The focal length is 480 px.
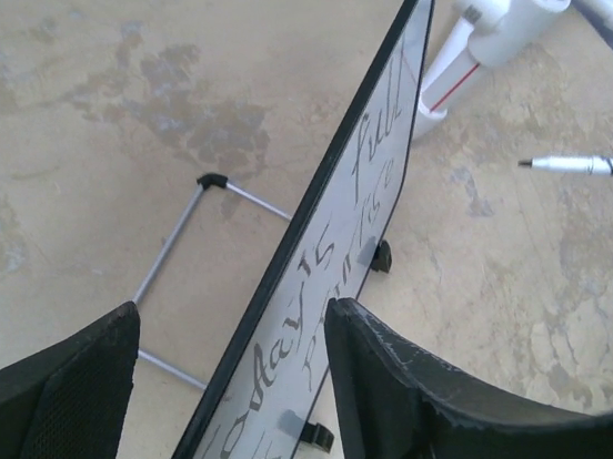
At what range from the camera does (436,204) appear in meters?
0.463

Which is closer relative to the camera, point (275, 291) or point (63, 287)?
point (275, 291)

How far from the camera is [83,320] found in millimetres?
321

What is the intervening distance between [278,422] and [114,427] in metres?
0.143

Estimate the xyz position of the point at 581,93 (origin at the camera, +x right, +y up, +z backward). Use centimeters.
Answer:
(32.7, 16.3, -59.5)

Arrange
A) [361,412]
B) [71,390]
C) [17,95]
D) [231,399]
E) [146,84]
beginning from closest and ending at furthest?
[71,390] < [361,412] < [231,399] < [17,95] < [146,84]

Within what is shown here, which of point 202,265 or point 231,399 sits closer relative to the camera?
point 231,399

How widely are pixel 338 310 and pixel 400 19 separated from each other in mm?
155

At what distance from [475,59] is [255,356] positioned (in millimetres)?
299

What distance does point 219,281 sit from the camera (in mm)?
365

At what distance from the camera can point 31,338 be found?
30.7cm

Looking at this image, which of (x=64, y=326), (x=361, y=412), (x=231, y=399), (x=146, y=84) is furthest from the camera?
(x=146, y=84)

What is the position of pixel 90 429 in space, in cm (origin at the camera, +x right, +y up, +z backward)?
(-4.3, -4.0, -9.0)

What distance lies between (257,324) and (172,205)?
245mm

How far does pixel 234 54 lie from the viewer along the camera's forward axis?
446 millimetres

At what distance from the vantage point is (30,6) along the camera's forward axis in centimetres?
39.2

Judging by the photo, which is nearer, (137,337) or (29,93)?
(137,337)

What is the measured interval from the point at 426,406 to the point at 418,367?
0.022 meters

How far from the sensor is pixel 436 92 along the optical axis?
41.2 cm

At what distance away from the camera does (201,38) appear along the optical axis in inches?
17.34

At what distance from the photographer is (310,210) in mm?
171

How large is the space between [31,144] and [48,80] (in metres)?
0.062

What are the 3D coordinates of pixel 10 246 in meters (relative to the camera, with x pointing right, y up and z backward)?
(-0.211, -0.012, -0.321)
